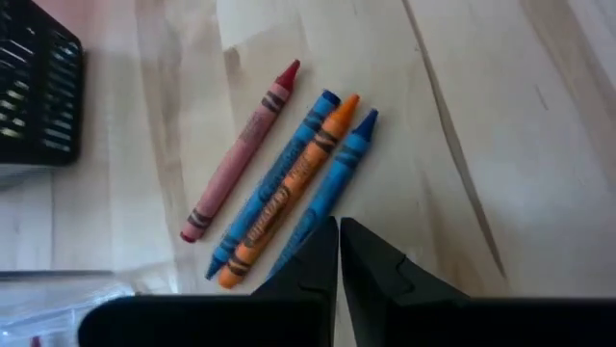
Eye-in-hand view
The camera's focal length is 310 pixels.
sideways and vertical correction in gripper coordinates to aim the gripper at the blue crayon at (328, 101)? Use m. The alignment correction needed for the blue crayon at (328, 101) in the gripper's frame is 0.003 m to the left and 0.041 m up.
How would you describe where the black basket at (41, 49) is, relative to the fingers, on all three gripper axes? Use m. Go 0.164 m to the left, 0.063 m up and 0.094 m forward.
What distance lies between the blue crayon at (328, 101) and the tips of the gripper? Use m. Distance is 0.048 m.
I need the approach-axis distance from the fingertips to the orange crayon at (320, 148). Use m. The orange crayon at (320, 148): 0.017 m.
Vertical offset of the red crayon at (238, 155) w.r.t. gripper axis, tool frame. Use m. Offset is 0.018 m up.
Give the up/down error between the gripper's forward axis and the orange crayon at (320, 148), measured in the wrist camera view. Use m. Target offset 0.025 m up.
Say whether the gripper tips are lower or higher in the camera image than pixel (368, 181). The gripper tips are lower in the camera image.
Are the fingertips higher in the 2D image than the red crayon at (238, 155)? No.
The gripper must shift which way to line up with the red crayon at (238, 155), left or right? Left, that's it.
